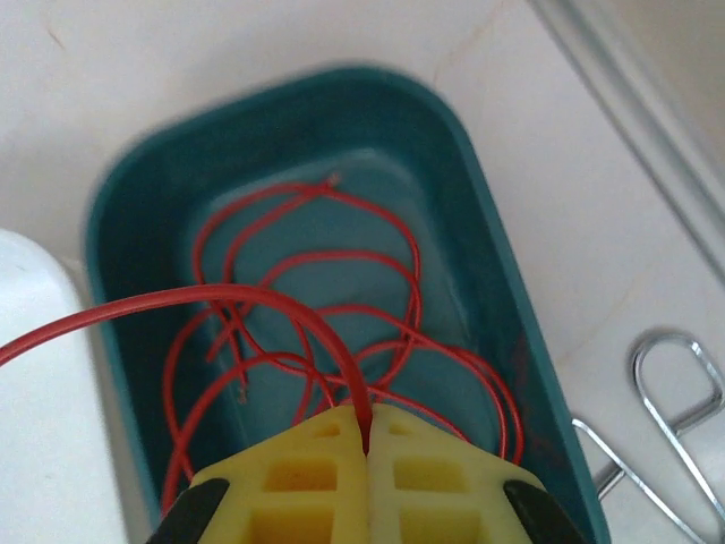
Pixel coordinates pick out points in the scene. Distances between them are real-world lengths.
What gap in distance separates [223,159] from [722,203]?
0.264m

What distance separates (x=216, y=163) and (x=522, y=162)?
0.511 ft

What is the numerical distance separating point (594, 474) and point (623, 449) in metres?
0.019

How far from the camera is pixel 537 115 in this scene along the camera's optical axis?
0.235m

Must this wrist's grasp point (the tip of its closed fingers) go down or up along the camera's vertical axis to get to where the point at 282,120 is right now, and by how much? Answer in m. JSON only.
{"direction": "up", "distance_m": 0.100}

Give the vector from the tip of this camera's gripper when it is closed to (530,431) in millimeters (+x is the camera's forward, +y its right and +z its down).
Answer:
(97, 72, 35)

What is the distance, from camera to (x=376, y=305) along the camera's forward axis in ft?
0.755

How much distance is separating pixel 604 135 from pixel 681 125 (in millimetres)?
52

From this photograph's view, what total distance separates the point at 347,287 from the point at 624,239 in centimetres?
14.5

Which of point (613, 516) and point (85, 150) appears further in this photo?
point (85, 150)

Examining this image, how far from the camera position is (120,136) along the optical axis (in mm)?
252

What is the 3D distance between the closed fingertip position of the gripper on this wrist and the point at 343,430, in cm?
1.5

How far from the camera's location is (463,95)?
23.9 cm

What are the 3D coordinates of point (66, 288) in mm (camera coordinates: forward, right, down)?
(182, -121, 7)

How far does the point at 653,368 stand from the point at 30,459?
332 mm

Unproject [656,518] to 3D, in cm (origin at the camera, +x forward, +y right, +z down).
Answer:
(21.5, 14.5, 12.0)

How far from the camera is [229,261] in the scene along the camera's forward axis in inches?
9.31

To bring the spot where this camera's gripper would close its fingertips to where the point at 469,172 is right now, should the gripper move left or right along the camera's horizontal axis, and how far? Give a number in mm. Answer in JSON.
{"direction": "right", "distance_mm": 40}

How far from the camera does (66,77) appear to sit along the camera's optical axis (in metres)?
0.258

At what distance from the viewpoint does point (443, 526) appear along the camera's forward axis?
60mm

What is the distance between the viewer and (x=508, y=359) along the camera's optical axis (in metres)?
0.192

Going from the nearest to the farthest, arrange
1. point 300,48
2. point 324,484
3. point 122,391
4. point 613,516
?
point 324,484 → point 122,391 → point 613,516 → point 300,48

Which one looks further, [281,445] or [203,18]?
[203,18]

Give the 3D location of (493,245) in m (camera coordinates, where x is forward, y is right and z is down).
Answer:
(0.166, 0.050, -0.010)

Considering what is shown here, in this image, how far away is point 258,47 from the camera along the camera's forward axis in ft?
0.818

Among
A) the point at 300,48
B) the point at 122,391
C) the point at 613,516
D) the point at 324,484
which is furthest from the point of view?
the point at 300,48
